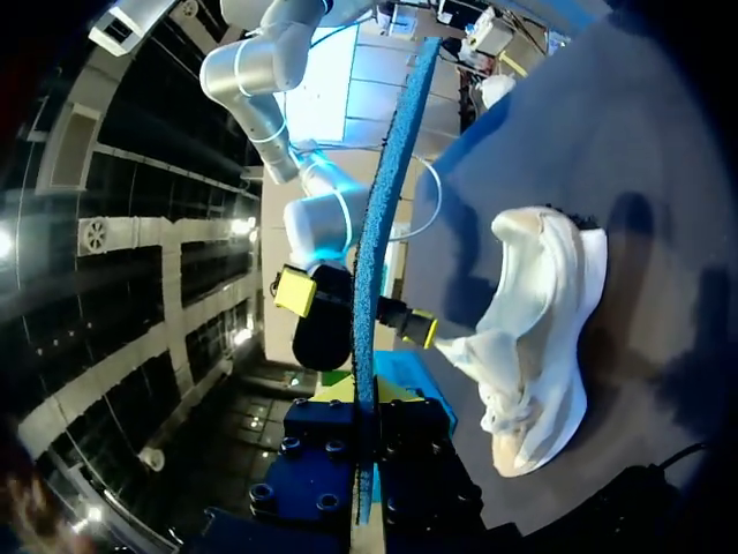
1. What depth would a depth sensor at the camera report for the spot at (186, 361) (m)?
Around 4.59 m.
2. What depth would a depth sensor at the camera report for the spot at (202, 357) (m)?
Around 5.27 m.
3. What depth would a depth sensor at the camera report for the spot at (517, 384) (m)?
Around 0.16 m.
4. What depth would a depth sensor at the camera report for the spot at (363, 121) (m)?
Around 1.82 m.
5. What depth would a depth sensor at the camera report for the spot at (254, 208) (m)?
Around 6.69 m.
